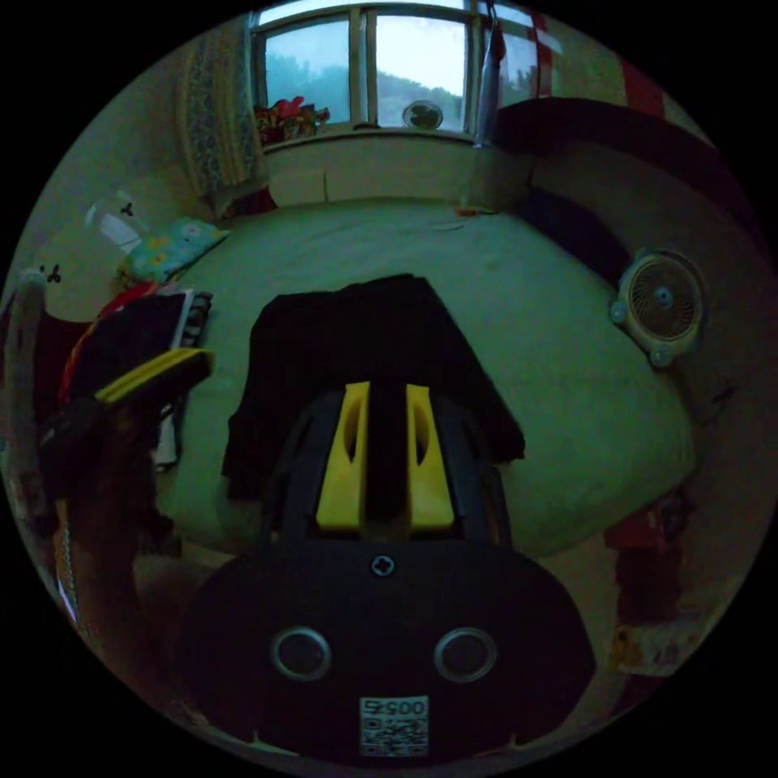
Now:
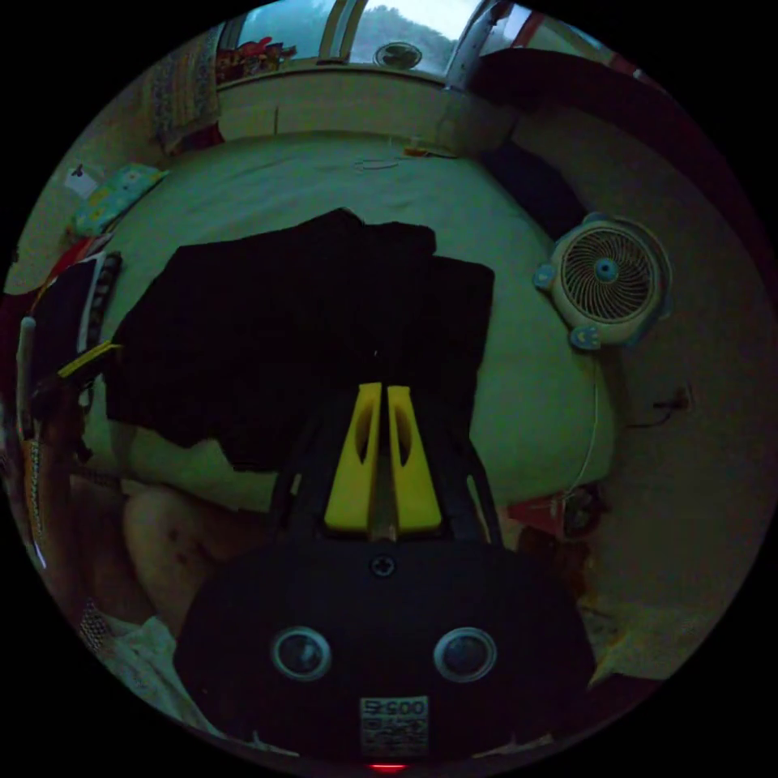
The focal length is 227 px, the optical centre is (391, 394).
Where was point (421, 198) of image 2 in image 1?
[507, 258]
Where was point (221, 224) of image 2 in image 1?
[344, 278]
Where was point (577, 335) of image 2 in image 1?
[655, 357]
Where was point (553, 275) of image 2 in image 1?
[624, 310]
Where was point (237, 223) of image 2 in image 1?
[364, 278]
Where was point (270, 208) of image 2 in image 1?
[390, 267]
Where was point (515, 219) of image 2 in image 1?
[572, 265]
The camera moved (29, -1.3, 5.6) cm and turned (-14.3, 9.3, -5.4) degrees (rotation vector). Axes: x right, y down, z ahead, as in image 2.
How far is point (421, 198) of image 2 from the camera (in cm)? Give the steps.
Match in image 1: (507, 258)
Lens distortion: too large to triangulate
Depth ≈ 57.7 cm
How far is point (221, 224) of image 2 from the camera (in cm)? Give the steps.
Match in image 1: (344, 278)
Lens distortion: too large to triangulate
Depth ≈ 41.5 cm
